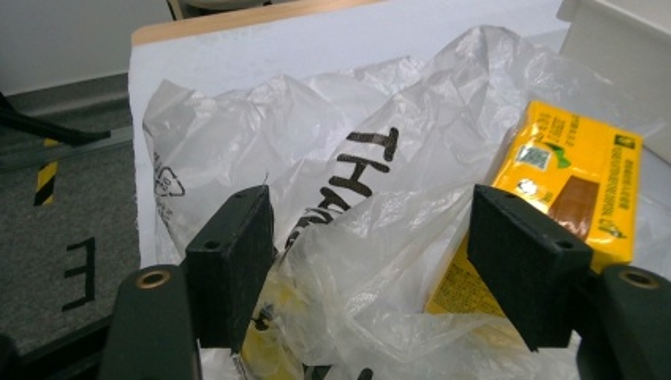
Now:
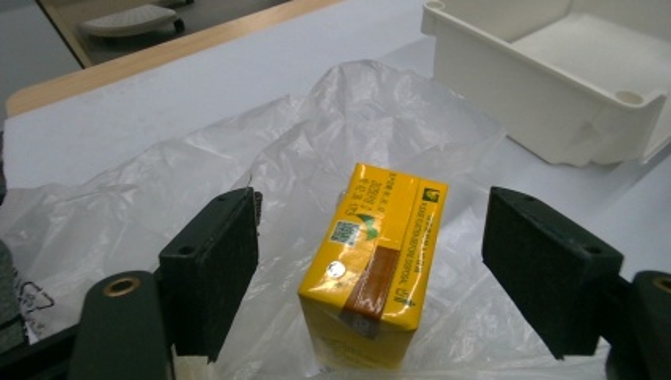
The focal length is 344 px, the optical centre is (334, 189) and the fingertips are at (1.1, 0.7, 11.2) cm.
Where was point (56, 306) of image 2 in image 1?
[185, 196]
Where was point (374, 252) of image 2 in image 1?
[568, 180]
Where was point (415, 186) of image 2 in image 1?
[604, 130]
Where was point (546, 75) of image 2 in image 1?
out of view
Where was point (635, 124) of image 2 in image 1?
out of view
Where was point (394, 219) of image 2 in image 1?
[587, 155]
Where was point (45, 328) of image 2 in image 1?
[172, 215]
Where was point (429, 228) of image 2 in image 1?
[629, 170]
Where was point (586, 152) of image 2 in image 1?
out of view
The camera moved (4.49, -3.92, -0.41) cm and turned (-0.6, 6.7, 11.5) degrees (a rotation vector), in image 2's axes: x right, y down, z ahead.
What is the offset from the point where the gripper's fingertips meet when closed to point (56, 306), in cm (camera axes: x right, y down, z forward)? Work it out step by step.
In image 1: (185, 196)
Lens distortion: small
Corrected for the turn = (185, 196) rotated by (0.6, -6.7, -11.5) degrees = (139, 228)
Disparity in x = 139 − 56 = 83 px
Pixels from centre = 139 − 334 = -195 px
Depth = (focal length × move right − pixels from centre × move ahead) / disparity = (344 × 4.49 − (-195) × (-0.41)) / 83 = (1544.56 − 79.95) / 83 = 1464.61 / 83 = 17.6 cm
Right of the camera ≈ -14.4 cm
Down from the camera ≈ 6.1 cm
From the fingertips = (right, down, depth) − fingertips = (-14.4, 6.1, 17.6) − (1.1, 0.7, 11.2) = (-15.5, 5.4, 6.4) cm
If I closed now, would that point be between the fingertips? no
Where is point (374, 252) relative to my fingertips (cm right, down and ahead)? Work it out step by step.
In image 1: (568, 180)
Lens distortion: small
Corrected for the turn = (568, 180) rotated by (0.6, -6.7, -11.5) degrees = (507, 138)
Disparity in x = 507 − 374 = 133 px
Pixels from centre = 507 − 334 = 173 px
Depth = (focal length × move right − pixels from centre × move ahead) / disparity = (344 × 4.49 − 173 × (-0.41)) / 133 = (1544.56 − (-70.93)) / 133 = 1615.49 / 133 = 12.1 cm
Right of the camera = (x − centre x) × depth / focal length = (374 − 334) × 12.1 / 344 = 1.4 cm
Down from the camera = (y − centre y) × depth / focal length = (252 − 189) × 12.1 / 344 = 2.2 cm
From the fingertips = (right, down, depth) − fingertips = (1.4, 2.2, 12.1) − (1.1, 0.7, 11.2) = (0.3, 1.5, 0.9) cm
If I closed now, would that point be between the fingertips? maybe
